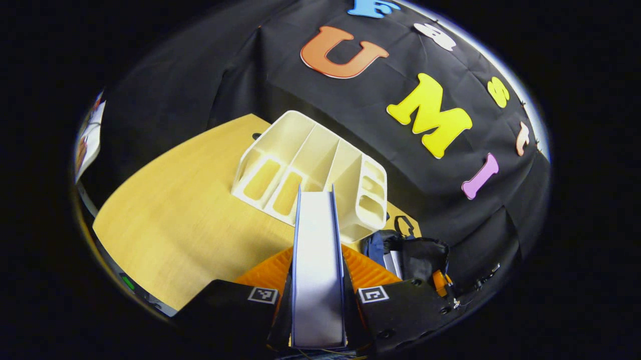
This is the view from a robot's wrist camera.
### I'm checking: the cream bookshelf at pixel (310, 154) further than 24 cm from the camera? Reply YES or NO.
YES.

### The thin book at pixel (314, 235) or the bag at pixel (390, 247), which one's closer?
thin book

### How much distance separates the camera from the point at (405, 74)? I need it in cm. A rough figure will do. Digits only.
41

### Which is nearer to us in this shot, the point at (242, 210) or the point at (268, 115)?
point at (242, 210)

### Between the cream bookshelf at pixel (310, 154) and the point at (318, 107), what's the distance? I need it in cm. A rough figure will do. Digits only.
27

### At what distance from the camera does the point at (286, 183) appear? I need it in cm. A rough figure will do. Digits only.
44

